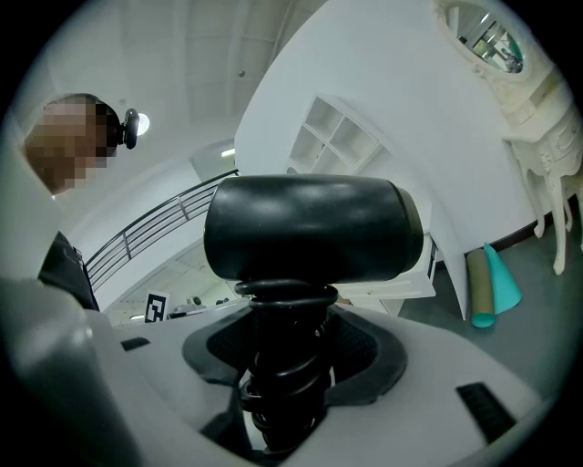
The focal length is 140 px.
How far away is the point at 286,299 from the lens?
0.268 feet

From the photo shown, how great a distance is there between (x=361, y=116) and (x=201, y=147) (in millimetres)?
4222

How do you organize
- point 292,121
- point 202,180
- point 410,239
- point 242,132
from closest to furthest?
point 410,239, point 292,121, point 242,132, point 202,180

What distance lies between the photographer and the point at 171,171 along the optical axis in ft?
9.088

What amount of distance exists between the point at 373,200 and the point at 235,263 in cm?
9.1

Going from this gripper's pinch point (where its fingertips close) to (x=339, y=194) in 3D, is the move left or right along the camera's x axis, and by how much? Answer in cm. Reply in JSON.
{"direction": "right", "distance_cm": 3.4}

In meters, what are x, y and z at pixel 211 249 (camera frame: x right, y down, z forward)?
(-0.048, 0.009, 0.074)

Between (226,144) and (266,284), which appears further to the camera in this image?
(226,144)

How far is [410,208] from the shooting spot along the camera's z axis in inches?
2.96

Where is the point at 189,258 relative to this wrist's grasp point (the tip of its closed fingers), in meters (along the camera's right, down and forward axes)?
(-2.373, 0.520, 2.576)

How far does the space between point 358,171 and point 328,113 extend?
24.71 inches

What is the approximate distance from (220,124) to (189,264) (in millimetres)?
4174

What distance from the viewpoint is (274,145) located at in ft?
5.773

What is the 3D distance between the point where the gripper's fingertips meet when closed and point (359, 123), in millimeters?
1117

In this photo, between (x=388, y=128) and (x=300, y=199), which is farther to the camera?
(x=388, y=128)

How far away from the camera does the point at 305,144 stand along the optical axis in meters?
1.333

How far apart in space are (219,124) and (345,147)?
14.298ft

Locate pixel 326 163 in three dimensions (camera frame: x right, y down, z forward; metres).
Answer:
(0.356, -0.739, 1.339)

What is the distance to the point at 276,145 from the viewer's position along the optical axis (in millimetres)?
1736

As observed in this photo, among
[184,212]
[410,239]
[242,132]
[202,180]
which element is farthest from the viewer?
[202,180]

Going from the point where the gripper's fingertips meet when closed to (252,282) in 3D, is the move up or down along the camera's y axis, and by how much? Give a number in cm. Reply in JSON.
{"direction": "up", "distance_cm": 2.3}

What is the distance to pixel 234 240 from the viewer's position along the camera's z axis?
0.074 metres

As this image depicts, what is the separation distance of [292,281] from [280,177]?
6.6 centimetres

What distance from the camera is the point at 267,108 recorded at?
57.22 inches

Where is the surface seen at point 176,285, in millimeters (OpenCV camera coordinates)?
(-3178, 1403, 2946)

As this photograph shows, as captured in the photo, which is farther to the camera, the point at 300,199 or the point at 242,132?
the point at 242,132

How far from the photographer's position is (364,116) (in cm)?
82.4
